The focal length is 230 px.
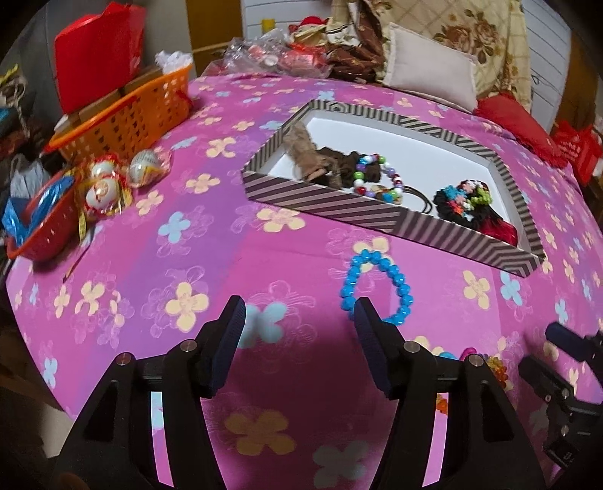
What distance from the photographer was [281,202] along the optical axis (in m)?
0.22

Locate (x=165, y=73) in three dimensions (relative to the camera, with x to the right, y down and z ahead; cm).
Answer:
(-25.3, -33.0, 29.5)

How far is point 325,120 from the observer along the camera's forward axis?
0.34m

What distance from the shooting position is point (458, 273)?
17.5 cm

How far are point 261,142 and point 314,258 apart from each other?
207 mm

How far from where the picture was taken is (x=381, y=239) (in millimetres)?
199

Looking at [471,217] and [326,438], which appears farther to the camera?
[471,217]

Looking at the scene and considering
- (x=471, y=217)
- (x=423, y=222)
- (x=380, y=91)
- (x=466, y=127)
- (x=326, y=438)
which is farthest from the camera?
(x=380, y=91)

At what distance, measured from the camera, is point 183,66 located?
30.8 cm

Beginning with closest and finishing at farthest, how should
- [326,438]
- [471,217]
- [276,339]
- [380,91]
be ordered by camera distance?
[326,438], [276,339], [471,217], [380,91]

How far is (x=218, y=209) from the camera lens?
0.23 m

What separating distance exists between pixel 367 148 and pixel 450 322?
0.794ft

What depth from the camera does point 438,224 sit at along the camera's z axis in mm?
167

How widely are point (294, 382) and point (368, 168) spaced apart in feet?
0.70

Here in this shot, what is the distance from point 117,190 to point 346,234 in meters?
0.28

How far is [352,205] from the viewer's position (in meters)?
0.19

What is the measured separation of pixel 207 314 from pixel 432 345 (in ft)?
0.56

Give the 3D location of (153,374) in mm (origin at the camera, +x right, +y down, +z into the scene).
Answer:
(-54, 47, 64)

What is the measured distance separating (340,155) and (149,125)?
348 millimetres

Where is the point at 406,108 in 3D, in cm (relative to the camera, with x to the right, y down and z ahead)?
(25.0, -31.8, 42.5)

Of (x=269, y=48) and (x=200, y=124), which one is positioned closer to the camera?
(x=200, y=124)

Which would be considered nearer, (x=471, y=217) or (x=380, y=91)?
(x=471, y=217)

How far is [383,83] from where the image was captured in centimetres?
66.9
